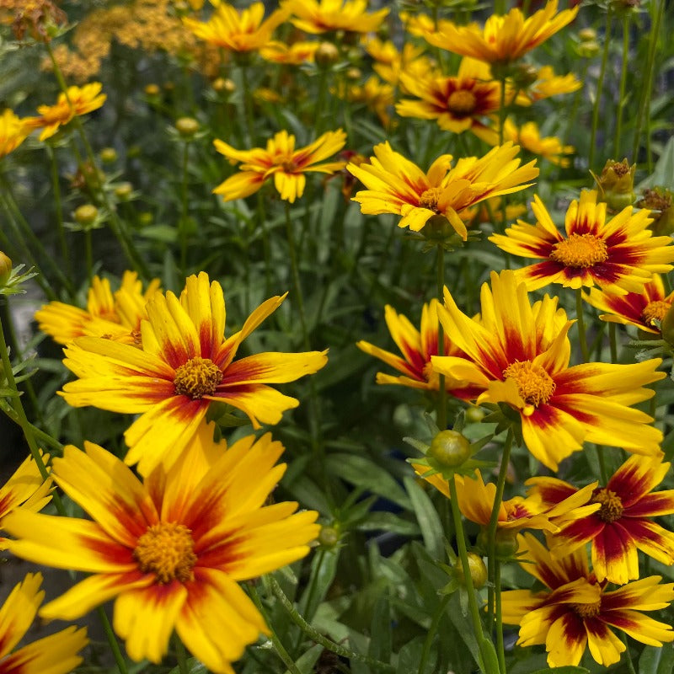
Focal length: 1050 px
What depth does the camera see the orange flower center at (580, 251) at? 25.2 centimeters.
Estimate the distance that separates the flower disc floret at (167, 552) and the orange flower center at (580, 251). Best guess: 12.3 centimeters.
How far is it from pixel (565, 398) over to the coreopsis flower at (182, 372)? Somewhere around 7.7 centimeters.
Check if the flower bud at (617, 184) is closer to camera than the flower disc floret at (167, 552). No.
